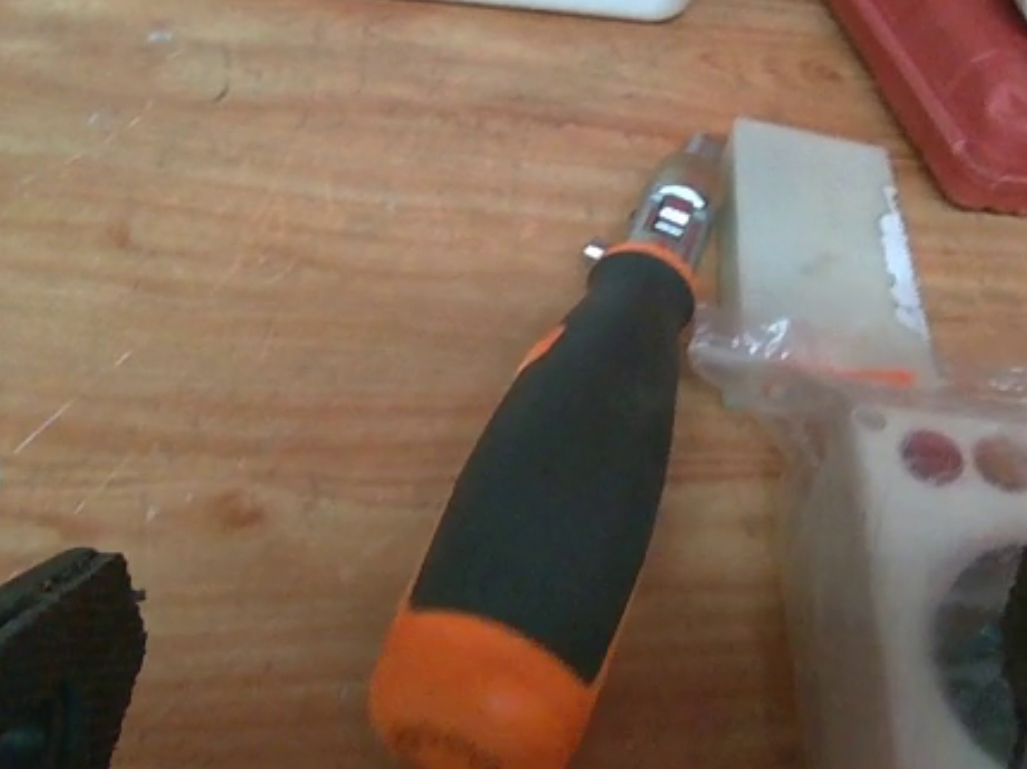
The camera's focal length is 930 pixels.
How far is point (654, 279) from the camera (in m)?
0.209
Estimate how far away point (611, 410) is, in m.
0.172
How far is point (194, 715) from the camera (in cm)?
15.4
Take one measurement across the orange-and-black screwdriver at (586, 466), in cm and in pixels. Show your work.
Physical span ≈ 3.4 cm
Endpoints: (487, 428), (660, 495)
Span in pixels = sqrt((660 - 487)^2 + (495 - 428)^2) = 186 px
